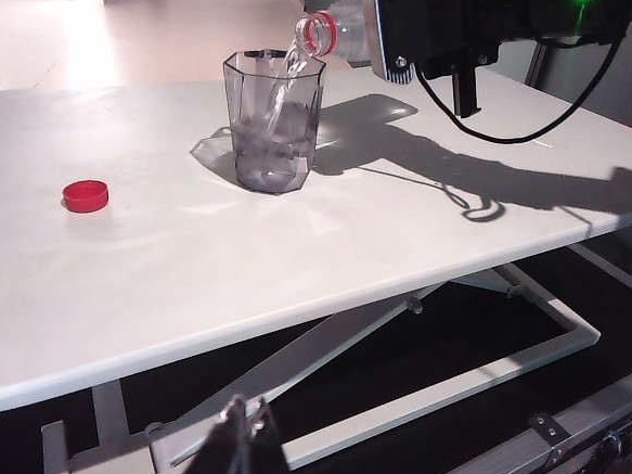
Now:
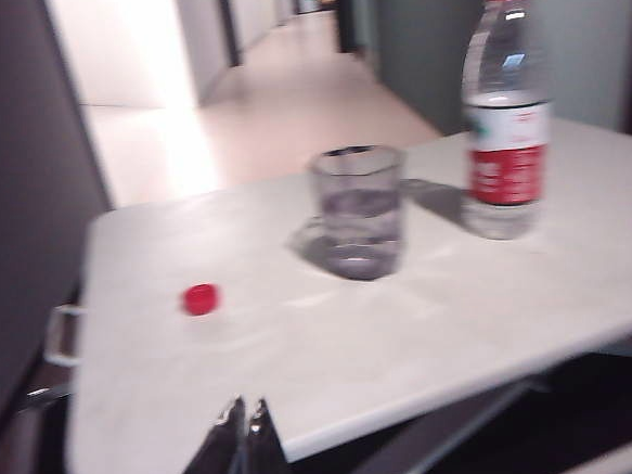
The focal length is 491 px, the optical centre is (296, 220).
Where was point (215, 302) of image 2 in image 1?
[102, 201]
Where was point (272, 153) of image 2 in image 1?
[186, 67]
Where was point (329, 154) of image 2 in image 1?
[245, 54]
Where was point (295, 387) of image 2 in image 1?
[183, 291]
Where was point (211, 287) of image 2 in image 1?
[100, 186]
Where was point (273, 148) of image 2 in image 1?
[188, 62]
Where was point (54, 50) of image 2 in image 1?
out of view
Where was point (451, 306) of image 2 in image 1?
[351, 226]
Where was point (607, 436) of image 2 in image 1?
[470, 358]
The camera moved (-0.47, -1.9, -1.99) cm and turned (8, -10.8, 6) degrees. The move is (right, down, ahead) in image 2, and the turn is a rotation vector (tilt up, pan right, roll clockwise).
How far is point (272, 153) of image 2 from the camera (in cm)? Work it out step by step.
Match in image 1: (186, 67)
Lens distortion: small
Without the rotation = (186, 67) rotated by (-8, 10.8, -6) degrees = (271, 149)
Parallax in y = 149 - 153 = -4 px, too small to triangulate
Estimated depth ≈ 382.7 cm
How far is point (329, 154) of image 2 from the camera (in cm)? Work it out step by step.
Match in image 1: (245, 54)
Lens distortion: small
Without the rotation = (245, 54) rotated by (-8, 10.8, -6) degrees = (325, 129)
Parallax in y = 129 - 154 = -25 px
Pixels from centre = 129 - 220 = -91 px
Depth = (focal length * move down - pixels from centre * move ahead) / parallax = (491 * (-1.9) - (-91) * (-1.99)) / (-25) = (-932.9 - 181.09) / (-25) = -1113.99 / (-25) = 44.6 cm
